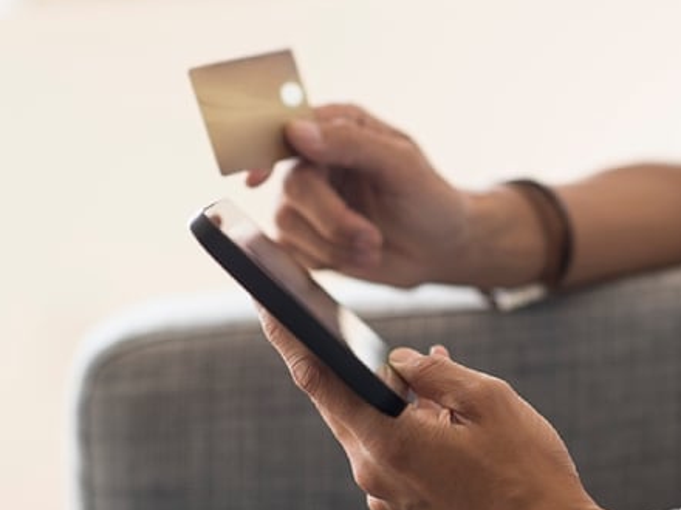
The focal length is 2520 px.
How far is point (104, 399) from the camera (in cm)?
153.9
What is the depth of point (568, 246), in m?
1.56
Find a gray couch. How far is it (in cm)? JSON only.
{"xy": [287, 481], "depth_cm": 153.4}
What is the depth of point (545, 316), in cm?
154.7
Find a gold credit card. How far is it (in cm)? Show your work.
Position in the image: (249, 108)
Edge pixels: (236, 172), (262, 54)
Span in the image = √((262 - 236)² + (172 - 54)²) = 121 px
True span ≈ 6.7 cm
Distance from the camera = focal length × true span / span in the image = 2520 × 6.7 / 121 = 139.5 cm
